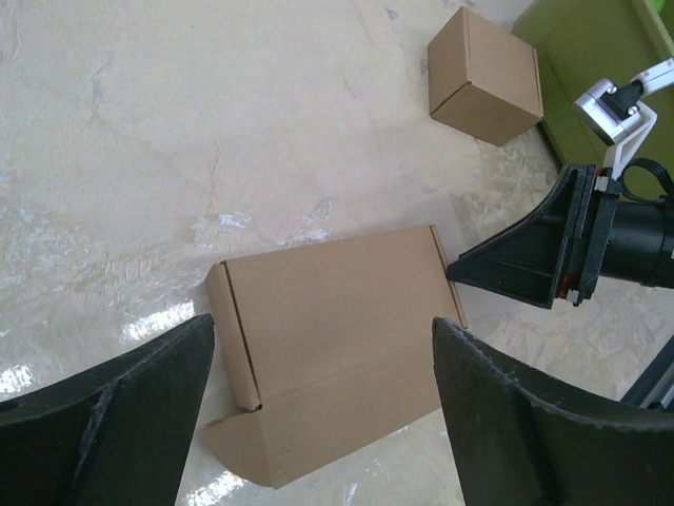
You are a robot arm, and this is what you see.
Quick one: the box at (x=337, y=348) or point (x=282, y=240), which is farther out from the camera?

point (x=282, y=240)

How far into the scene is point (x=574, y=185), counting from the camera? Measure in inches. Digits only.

10.4

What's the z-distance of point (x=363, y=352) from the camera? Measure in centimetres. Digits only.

28.0

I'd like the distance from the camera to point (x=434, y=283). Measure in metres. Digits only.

0.326

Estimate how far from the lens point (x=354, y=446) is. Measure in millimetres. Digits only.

261

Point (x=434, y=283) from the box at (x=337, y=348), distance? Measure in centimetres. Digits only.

10.1

